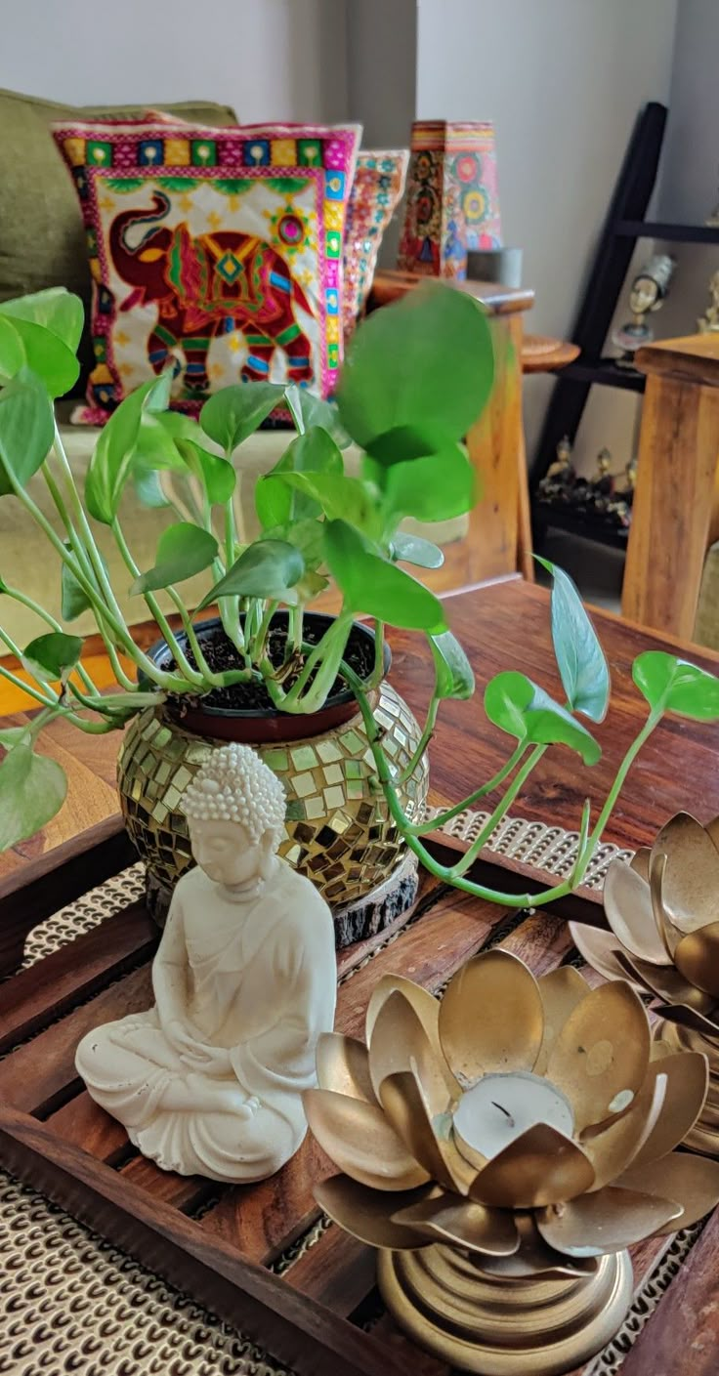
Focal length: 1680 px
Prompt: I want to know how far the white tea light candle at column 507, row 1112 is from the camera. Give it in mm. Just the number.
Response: 575

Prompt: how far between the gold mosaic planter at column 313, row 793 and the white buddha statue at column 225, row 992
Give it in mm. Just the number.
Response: 85

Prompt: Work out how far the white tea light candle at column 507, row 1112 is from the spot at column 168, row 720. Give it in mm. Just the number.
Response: 199

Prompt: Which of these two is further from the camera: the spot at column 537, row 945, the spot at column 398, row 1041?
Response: spot at column 537, row 945

